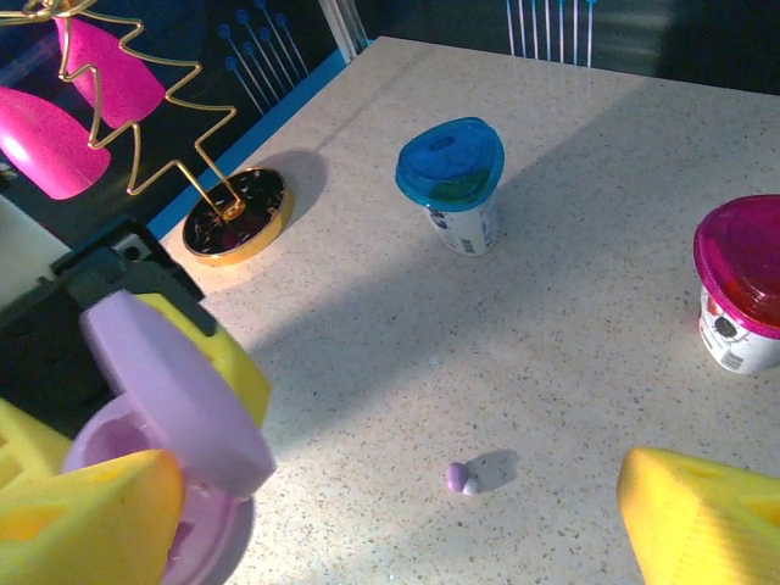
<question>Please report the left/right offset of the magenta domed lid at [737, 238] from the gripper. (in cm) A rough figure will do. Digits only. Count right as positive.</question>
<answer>+21</answer>
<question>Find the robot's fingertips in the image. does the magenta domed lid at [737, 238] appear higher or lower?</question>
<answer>higher</answer>
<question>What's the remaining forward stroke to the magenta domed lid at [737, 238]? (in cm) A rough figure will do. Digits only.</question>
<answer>21</answer>
